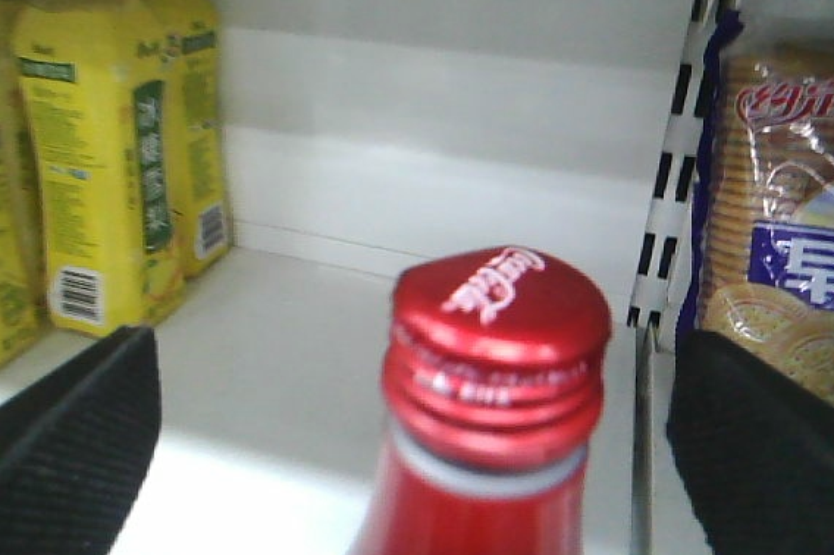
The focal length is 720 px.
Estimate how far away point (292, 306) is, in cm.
43.0
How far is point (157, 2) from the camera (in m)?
0.38
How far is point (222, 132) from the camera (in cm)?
46.4
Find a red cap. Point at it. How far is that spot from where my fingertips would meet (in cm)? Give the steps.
Where the fingertips would meet: at (422, 379), depth ≈ 12.0 cm
Red cap: at (498, 313), depth ≈ 8.7 cm
Ahead = object depth − fingertip depth = 8.7 − 12.0 = -3.3 cm
Right of the fingertips ≈ 0.9 cm
Down from the fingertips ≈ -1.6 cm
Distance = √(ahead² + right² + down²) = √((-3.3)² + 0.9² + (-1.6)²) = 3.8 cm
